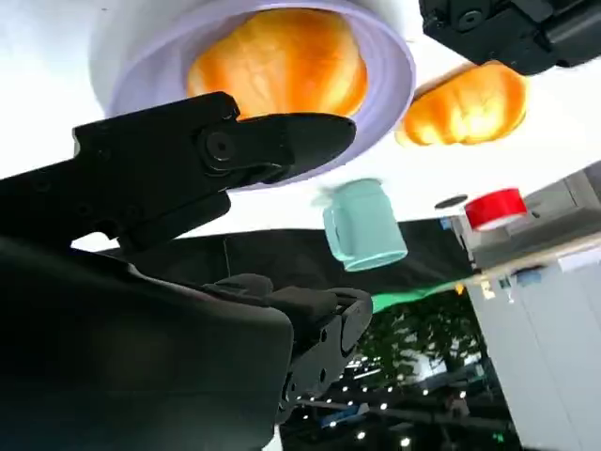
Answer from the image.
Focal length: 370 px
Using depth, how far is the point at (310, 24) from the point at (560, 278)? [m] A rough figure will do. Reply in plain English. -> Estimated: 2.38m.
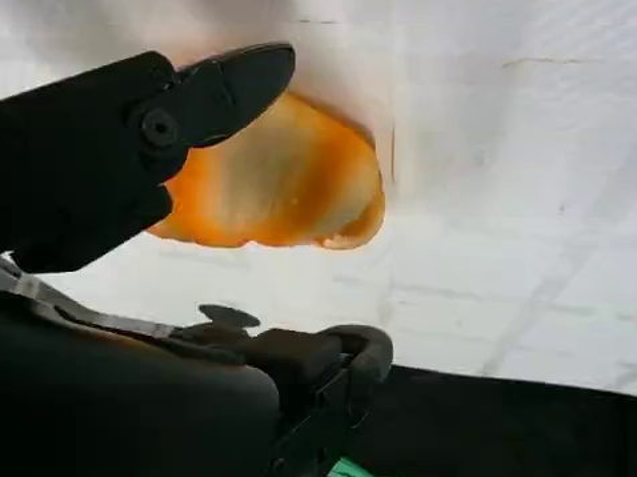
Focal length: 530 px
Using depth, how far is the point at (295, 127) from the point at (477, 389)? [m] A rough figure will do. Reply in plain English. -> Estimated: 0.69m.
